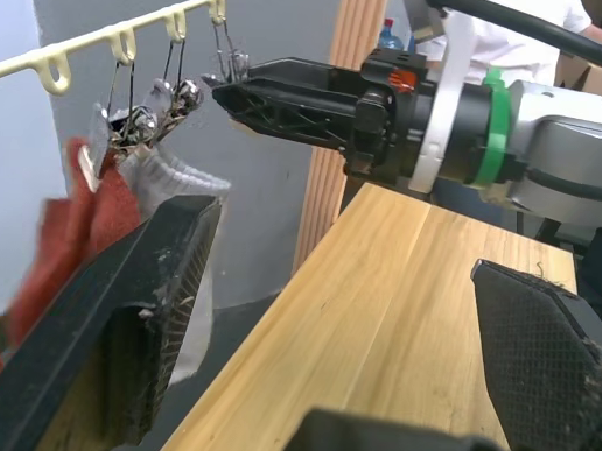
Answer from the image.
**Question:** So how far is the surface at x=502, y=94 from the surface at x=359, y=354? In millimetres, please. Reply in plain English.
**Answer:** They're about 250 millimetres apart.

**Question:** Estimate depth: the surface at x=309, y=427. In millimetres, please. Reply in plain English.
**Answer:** 48 millimetres.

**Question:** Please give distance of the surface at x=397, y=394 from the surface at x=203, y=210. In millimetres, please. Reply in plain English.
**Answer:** Roughly 311 millimetres in a straight line.

